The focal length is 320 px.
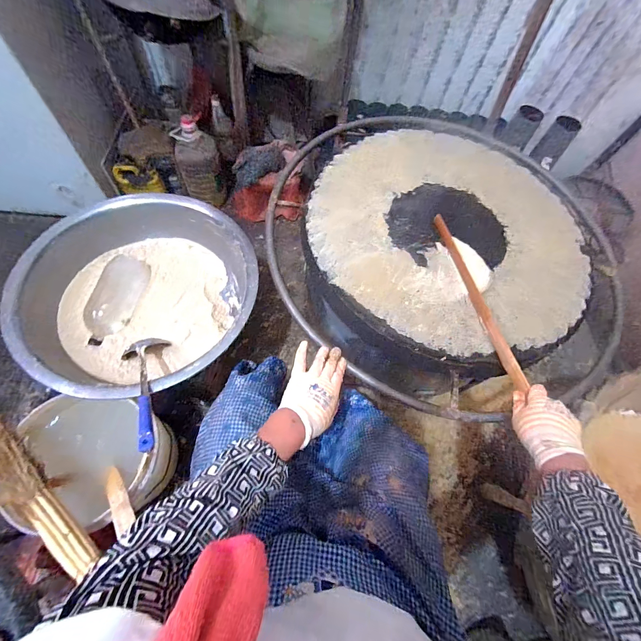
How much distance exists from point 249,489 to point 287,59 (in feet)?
4.284

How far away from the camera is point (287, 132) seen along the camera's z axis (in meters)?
1.264

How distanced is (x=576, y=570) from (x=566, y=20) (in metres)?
1.809

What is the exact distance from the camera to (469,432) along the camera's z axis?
3.524 ft

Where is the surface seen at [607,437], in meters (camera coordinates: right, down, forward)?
(0.713, 0.291, 0.793)

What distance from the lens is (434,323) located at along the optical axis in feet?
1.969

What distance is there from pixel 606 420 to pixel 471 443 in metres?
0.376

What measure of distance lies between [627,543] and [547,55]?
69.56 inches

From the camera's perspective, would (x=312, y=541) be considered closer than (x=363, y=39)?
Yes

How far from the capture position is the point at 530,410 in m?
0.485

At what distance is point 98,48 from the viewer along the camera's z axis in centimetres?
96.3

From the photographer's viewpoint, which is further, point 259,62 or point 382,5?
point 382,5

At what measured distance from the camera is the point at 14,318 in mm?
670

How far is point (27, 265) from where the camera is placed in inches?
29.01

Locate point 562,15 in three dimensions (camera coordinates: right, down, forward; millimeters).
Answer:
(937, -1184, 1238)

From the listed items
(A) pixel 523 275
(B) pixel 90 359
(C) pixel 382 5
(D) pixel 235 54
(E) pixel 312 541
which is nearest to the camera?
(E) pixel 312 541

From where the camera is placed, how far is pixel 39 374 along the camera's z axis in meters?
0.629

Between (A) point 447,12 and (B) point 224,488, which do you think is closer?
(B) point 224,488

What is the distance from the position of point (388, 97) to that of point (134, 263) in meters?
1.363

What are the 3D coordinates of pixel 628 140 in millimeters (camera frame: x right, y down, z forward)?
(1116, -654, 1157)

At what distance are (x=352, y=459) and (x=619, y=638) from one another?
1.236 ft

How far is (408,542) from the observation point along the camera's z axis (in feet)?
1.555

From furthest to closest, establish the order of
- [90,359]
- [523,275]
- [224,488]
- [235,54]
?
[235,54] → [90,359] → [523,275] → [224,488]
